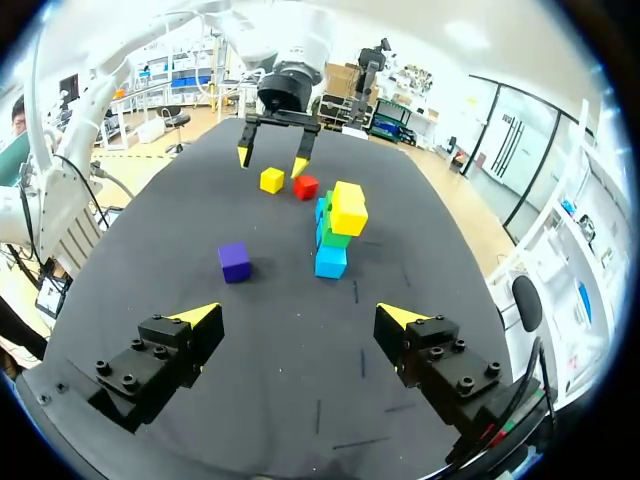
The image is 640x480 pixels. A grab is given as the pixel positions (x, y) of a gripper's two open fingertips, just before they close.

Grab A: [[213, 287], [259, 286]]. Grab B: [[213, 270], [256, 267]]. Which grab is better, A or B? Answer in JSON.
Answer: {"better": "B", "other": "slips"}

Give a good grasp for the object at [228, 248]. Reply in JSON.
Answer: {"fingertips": [[212, 272], [256, 261]]}

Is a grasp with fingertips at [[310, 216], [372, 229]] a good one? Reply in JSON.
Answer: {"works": true}

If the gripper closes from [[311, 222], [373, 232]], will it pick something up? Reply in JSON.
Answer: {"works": true}

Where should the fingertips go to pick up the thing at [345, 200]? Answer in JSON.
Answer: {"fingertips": [[327, 196], [354, 245]]}

